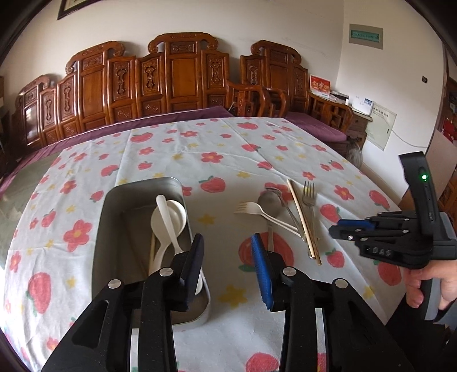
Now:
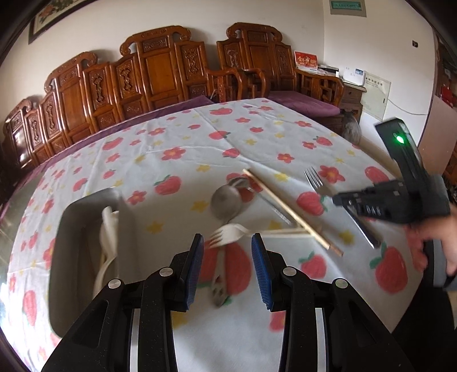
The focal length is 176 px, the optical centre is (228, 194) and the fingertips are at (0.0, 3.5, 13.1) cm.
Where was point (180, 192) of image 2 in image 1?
[226, 192]
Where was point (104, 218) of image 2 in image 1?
[157, 205]
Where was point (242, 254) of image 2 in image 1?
[288, 248]
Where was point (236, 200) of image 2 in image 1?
[279, 204]
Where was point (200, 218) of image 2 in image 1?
[250, 216]
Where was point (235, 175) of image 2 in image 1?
[271, 184]
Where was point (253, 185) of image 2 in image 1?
[285, 194]
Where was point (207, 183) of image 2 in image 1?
[249, 188]
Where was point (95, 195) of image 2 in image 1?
[146, 182]
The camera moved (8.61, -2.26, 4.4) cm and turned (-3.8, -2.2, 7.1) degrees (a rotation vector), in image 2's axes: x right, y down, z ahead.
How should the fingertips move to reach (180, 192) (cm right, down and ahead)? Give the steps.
In image 1: (226, 192)
Lens distortion: small
Corrected for the turn = (226, 192) rotated by (3.8, 2.2, -7.1) degrees = (232, 180)
Parallax in x = 232 - 180 = 52 px
Pixels from centre = 232 - 228 = 4 px
Depth = (focal length * move right - pixels from centre * move ahead) / parallax = (176 * 8.61 - 4 * 4.4) / 52 = (1515.36 - 17.6) / 52 = 1497.76 / 52 = 28.8 cm
Right of the camera = (x - centre x) * depth / focal length = (180 - 228) * 28.8 / 176 = -7.9 cm
Down from the camera = (y - centre y) * depth / focal length = (192 - 194) * 28.8 / 176 = -0.3 cm
Offset = (right, down, depth) - fingertips = (-7.9, -0.3, 28.8) - (0.0, 3.5, 13.1) = (-7.9, -3.8, 15.7) cm
Between the fingers? no
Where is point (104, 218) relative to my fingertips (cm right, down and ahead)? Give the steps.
In image 1: (157, 205)
Lens distortion: too large to triangulate
Estimated depth: about 20.5 cm
Right of the camera: about -17.8 cm
Down from the camera: about 3.4 cm
Offset = (right, down, depth) - fingertips = (-17.8, 3.4, 20.5) - (0.0, 3.5, 13.1) = (-17.8, -0.1, 7.4) cm
Between the fingers? no
